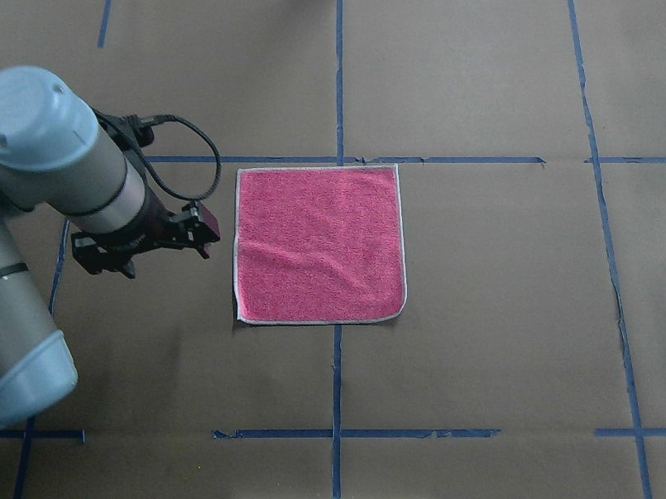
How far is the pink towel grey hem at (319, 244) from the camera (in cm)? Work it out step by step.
Physical size ≈ 24.7 cm
Edge pixels: (234, 246), (404, 243)
Apparent size = √((404 − 234)² + (246 − 243)²) = 170 px
Focal length ≈ 580 px
Depth = focal length × physical size ÷ apparent size = 580 × 24.7 ÷ 170 = 84.3 cm
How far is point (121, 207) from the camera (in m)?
0.52
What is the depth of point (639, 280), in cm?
82.9
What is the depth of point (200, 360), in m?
0.79
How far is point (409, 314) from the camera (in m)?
0.81
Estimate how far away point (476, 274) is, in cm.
83.3
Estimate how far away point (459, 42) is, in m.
0.98
